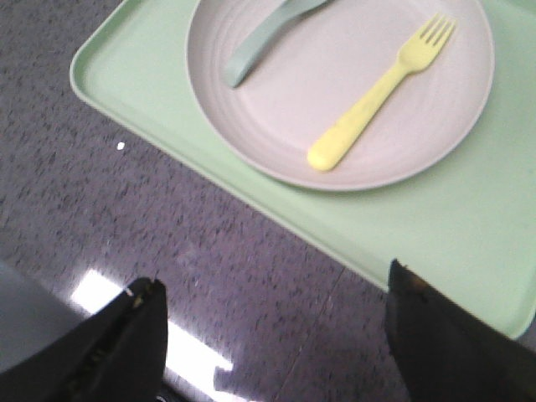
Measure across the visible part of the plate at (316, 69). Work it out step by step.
Physical size ≈ 20.6 cm
Edges: (195, 95), (487, 95)
Size in pixels = 487 - 195 = 292 px
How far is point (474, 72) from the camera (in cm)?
30.7
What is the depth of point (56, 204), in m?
0.306
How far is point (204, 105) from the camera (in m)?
0.298
